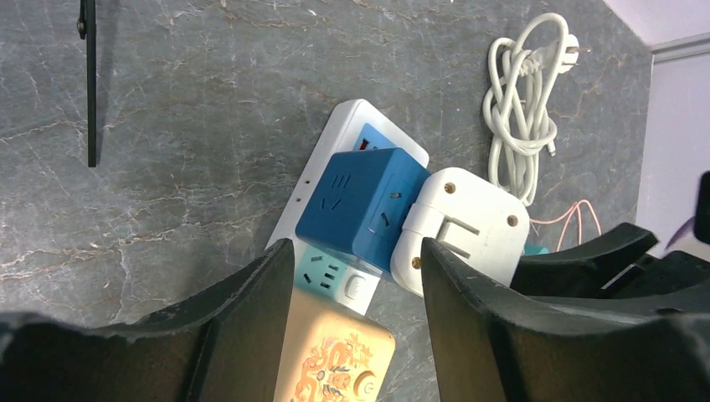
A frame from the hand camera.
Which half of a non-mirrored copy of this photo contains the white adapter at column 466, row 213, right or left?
right
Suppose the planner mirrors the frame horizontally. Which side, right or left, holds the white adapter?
left
